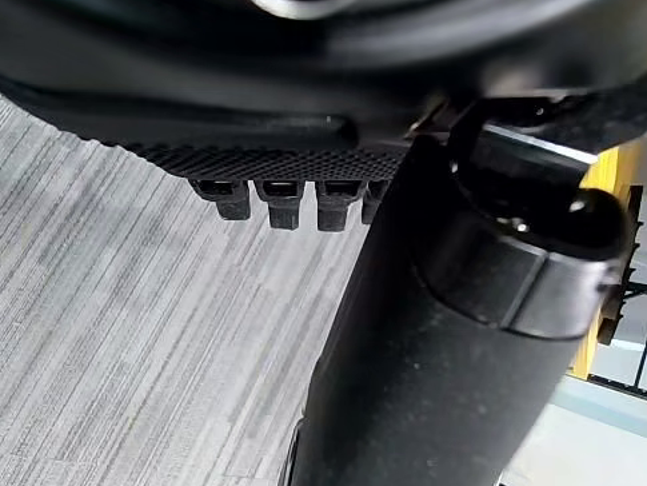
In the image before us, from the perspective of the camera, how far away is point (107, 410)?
0.698 metres

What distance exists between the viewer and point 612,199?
6.5 centimetres

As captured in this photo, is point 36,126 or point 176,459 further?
point 176,459

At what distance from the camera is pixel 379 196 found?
14.1 cm

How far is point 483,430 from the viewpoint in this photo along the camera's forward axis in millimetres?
69

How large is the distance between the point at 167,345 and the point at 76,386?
15.7cm

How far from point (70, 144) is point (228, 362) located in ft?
1.746

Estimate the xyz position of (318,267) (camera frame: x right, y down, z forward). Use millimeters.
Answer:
(-14, 64, 1045)

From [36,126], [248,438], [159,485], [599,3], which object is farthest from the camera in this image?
[248,438]

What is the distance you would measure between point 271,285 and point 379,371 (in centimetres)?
87.7

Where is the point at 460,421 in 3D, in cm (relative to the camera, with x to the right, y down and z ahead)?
(2.3, 3.0, 6.8)

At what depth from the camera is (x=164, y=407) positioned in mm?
785

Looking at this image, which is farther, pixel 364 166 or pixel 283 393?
pixel 283 393

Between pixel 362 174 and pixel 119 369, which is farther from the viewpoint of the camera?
pixel 119 369

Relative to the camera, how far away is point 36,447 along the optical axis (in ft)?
2.043

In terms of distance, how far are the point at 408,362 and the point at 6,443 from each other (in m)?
0.762

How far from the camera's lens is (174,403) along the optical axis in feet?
2.627

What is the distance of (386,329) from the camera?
6.8 cm

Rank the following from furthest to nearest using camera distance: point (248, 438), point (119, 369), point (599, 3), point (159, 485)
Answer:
1. point (248, 438)
2. point (159, 485)
3. point (119, 369)
4. point (599, 3)

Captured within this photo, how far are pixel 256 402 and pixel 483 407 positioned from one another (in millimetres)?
1003

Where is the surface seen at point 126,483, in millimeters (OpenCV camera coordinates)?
(-374, 456, 759)

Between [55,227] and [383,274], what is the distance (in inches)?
25.42

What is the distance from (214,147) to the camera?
8.1 cm
